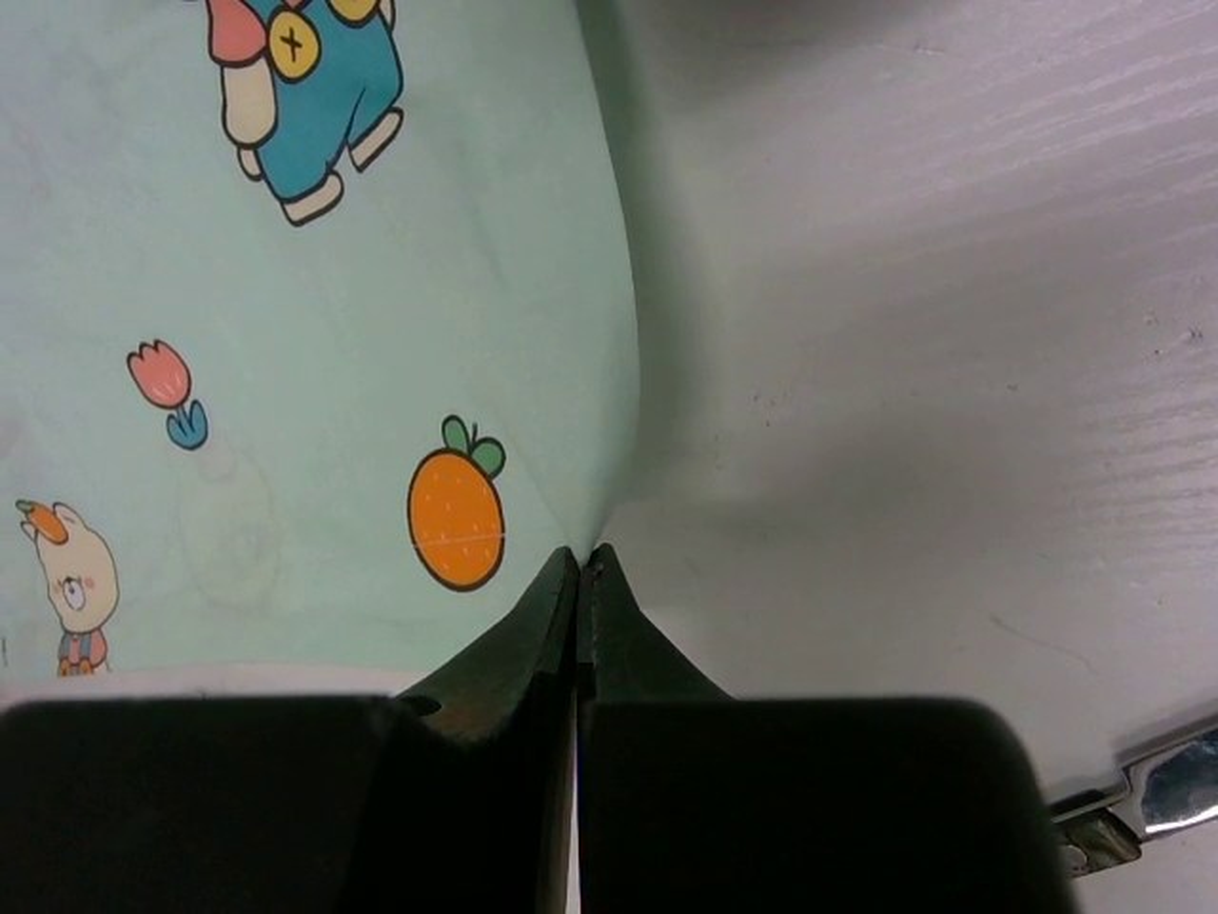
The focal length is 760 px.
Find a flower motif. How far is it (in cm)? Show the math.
Position in the image: (158, 370)
Opposite edges: (137, 351), (185, 400)
Size in the image = √((185 − 137)² + (400 − 351)²) = 69 px
True size ≈ 2.3 cm
Depth = focal length × true size / size in the image = 760 × 2.3 / 69 = 25.3 cm
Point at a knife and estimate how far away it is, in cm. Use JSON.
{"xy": [1165, 794], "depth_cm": 14.9}
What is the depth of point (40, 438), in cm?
29.9
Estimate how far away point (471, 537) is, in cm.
20.7
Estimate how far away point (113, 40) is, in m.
0.193
